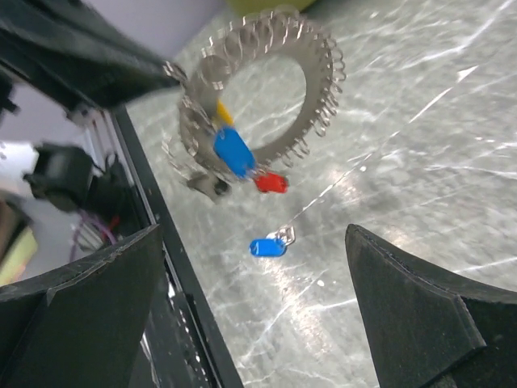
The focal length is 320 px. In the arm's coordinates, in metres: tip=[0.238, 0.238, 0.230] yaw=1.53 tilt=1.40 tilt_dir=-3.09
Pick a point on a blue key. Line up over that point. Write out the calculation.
Blue key: pixel (230, 147)
Spot straight below the gripper: (359, 303)
Offset right in the picture ≈ -0.032 m
Offset up in the picture ≈ 0.075 m
Picture right, in the arm's axes = (cos(yaw), sin(yaw)) = (cos(1.53), sin(1.53)) = (0.041, 0.999)
Picture up, in the arm's axes = (-sin(yaw), cos(yaw)) = (-0.999, 0.041)
Move = offset right · picture right + offset up · picture up = -0.032 · (0.041, 0.999) + 0.075 · (-0.999, 0.041) = (-0.076, -0.029) m
Goal = tip + move = (0.238, 0.238) + (-0.076, -0.029) = (0.162, 0.209) m
Length of the move = √((-0.076)² + (-0.029)²) = 0.081 m
Lined up to begin with (within 0.02 m)? 0.081 ≥ 0.02, so no
